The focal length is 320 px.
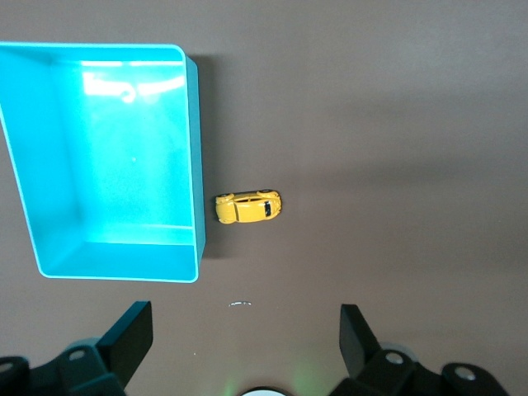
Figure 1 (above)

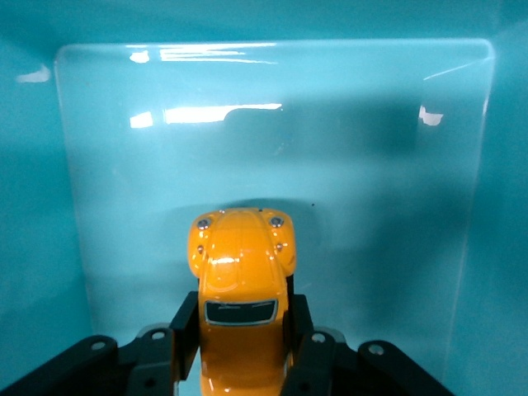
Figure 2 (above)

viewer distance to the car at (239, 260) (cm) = 13
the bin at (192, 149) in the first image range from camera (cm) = 42
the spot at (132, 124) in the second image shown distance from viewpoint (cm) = 17
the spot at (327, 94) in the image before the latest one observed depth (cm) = 48
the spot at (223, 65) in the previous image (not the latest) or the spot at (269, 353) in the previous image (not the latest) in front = spot at (223, 65) in the previous image (not the latest)
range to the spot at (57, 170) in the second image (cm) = 17
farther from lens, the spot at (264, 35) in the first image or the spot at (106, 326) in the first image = spot at (106, 326) in the first image
